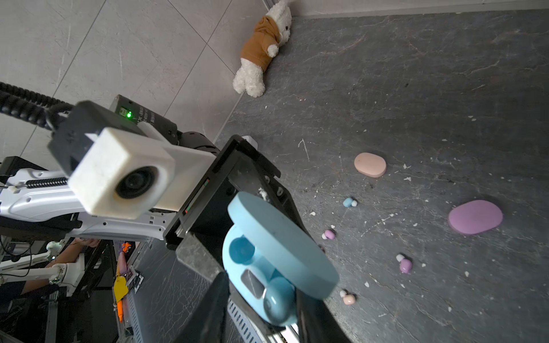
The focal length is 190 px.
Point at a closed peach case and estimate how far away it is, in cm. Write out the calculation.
Pixel: (370, 164)
Edges: (366, 175), (374, 154)
Size in the image = √((374 − 366)² + (175 − 154)²) = 22 px
True size ≈ 4.4 cm
Depth = focal length × true size / size in the image = 190 × 4.4 / 22 = 38.0 cm
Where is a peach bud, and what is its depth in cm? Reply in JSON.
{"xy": [349, 299], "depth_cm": 35.6}
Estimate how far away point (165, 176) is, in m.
0.10
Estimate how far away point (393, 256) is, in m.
0.35
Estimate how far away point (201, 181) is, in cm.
15.3
